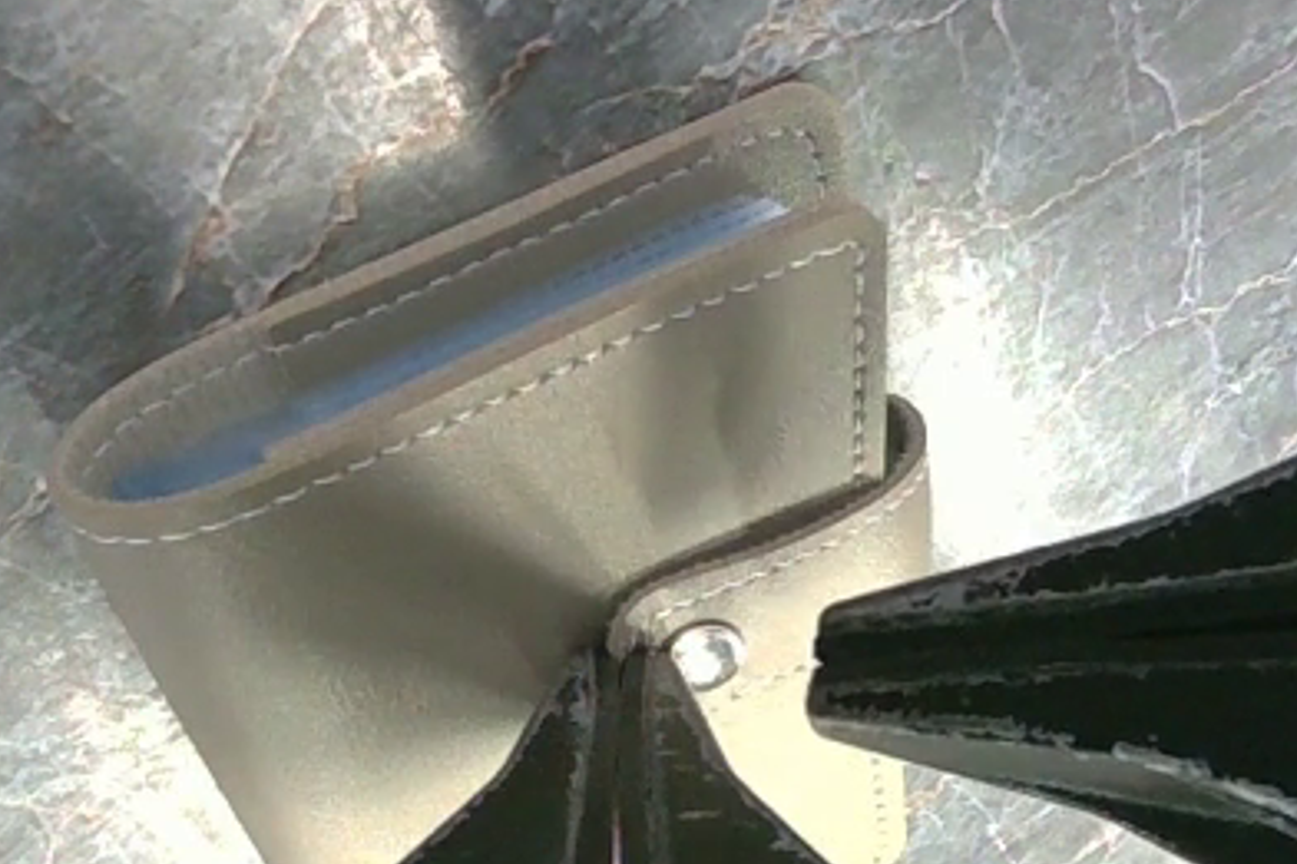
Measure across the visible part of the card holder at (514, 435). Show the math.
Physical span ≈ 8.2 cm
Opposite edges: (201, 749), (920, 436)
Span in the image = √((920 - 201)² + (749 - 436)²) = 784 px
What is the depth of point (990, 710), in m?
0.12
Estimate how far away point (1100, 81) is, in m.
0.16
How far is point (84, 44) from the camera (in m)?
0.10
